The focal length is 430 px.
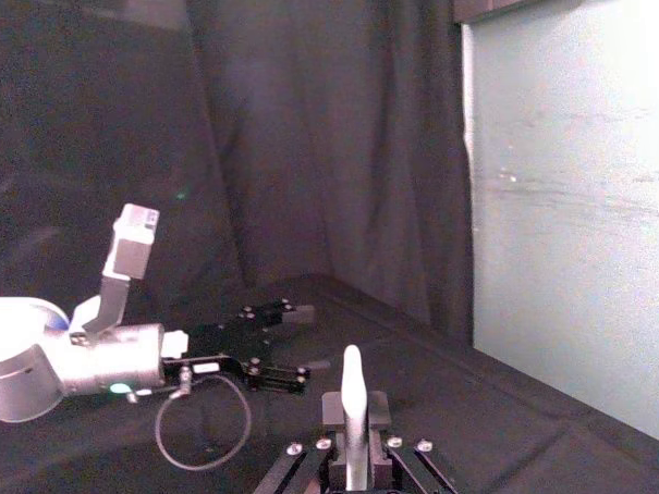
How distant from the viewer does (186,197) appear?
79.2cm

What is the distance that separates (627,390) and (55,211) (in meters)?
1.009

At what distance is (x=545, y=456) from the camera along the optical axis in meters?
0.395

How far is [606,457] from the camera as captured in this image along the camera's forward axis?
1.263ft

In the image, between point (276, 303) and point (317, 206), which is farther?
point (317, 206)

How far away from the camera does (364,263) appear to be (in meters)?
0.939

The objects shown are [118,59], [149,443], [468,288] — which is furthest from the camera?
[468,288]

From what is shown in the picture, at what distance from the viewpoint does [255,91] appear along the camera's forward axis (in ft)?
2.577

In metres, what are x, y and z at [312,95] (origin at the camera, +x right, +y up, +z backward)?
(-0.033, 0.291, -0.816)

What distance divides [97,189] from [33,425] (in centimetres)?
38.9

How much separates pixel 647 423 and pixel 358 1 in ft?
2.887

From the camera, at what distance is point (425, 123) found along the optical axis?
2.804ft

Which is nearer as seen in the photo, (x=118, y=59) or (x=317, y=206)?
(x=118, y=59)

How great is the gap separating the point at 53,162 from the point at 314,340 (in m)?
0.517

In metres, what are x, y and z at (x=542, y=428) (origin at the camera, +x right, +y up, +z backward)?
(0.212, -0.180, -0.425)

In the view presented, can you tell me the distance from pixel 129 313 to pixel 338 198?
1.539 ft

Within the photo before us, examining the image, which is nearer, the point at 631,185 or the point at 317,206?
the point at 631,185

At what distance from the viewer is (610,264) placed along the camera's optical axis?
69.5 centimetres

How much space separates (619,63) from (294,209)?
58.8 centimetres

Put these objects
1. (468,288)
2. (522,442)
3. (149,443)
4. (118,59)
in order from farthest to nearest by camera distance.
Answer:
(468,288)
(118,59)
(149,443)
(522,442)

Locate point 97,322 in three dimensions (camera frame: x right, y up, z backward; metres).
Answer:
(-0.192, -0.063, -0.351)

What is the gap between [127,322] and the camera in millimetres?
799

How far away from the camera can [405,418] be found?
0.463 m
